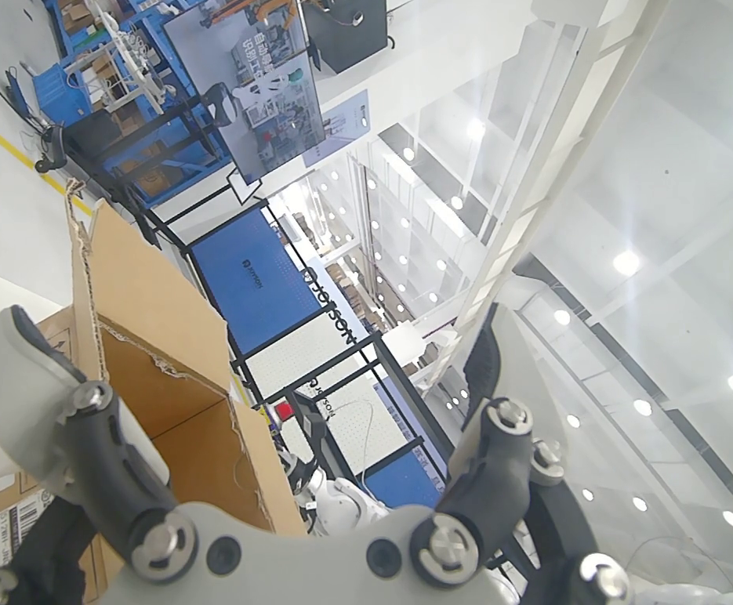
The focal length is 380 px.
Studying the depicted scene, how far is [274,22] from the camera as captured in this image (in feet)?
7.229

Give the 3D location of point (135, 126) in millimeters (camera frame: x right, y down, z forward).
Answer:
(-1684, -1300, 2456)

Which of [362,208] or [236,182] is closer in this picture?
[236,182]

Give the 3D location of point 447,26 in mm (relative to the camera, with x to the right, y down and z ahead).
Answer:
(780, -2627, 3554)

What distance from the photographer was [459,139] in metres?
5.558

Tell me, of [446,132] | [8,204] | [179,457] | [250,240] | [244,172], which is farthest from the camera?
[446,132]

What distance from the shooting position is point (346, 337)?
3675mm

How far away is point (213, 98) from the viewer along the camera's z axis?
7.702 ft

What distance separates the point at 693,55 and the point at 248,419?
168.23 inches

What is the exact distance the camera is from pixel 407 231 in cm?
710.7

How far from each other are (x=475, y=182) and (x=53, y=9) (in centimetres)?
605.3

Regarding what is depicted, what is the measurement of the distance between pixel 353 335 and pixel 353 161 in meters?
3.984

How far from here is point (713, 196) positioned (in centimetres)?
351.2

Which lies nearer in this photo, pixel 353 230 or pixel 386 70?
pixel 386 70

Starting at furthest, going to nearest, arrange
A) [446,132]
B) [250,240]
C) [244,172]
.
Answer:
[446,132] > [250,240] > [244,172]

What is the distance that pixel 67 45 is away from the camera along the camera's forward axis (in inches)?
136.80

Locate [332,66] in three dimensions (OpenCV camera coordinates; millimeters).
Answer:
(-313, -2247, 3447)

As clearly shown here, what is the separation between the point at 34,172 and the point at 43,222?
429 mm

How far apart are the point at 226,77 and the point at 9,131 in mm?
1320

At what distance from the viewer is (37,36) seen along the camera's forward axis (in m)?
2.927

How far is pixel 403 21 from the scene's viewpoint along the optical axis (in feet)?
11.639

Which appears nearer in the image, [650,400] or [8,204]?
[8,204]

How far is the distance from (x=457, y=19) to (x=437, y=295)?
4587mm
